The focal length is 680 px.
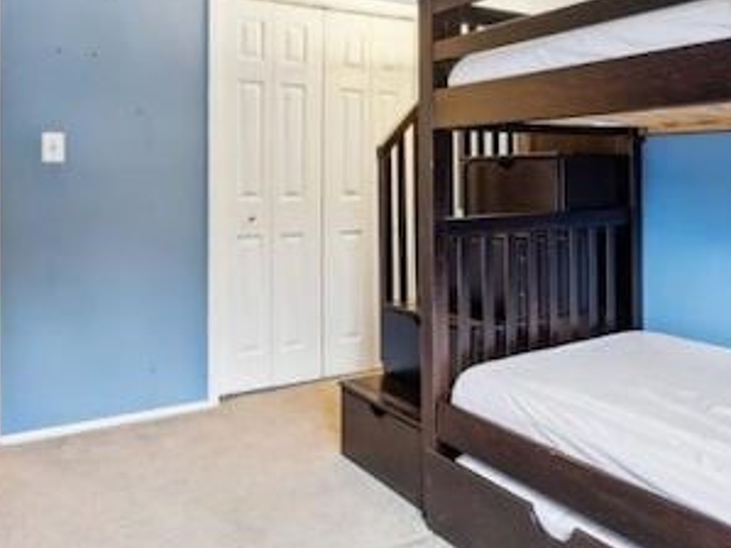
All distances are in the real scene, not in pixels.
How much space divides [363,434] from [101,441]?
3.65 ft

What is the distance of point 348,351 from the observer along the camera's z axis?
3.81 metres

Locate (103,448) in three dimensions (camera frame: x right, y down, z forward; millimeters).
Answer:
(-1059, 689, 2766)

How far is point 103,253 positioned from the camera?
293 cm

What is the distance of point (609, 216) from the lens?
265 centimetres

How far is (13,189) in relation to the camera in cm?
268

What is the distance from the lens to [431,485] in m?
2.17

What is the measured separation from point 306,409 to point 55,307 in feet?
3.99

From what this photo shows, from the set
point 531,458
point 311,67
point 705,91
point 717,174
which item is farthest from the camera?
point 311,67

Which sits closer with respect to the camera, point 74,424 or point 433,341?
point 433,341

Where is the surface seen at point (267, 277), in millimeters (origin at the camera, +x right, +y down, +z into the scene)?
(-508, 6, 3466)

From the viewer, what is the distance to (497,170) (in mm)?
2679

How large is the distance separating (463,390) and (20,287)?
6.09 feet

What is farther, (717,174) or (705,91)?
(717,174)

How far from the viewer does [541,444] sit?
184 cm

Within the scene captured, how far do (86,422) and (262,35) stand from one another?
1.98m

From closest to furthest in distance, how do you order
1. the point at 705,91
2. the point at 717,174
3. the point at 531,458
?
the point at 705,91 < the point at 531,458 < the point at 717,174

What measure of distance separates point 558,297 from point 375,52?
6.01ft

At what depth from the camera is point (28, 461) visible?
2635mm

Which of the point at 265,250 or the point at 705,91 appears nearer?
the point at 705,91

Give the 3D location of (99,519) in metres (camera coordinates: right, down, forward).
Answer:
(-0.85, 0.77, 2.22)

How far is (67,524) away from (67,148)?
1493 mm

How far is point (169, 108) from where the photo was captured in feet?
9.90
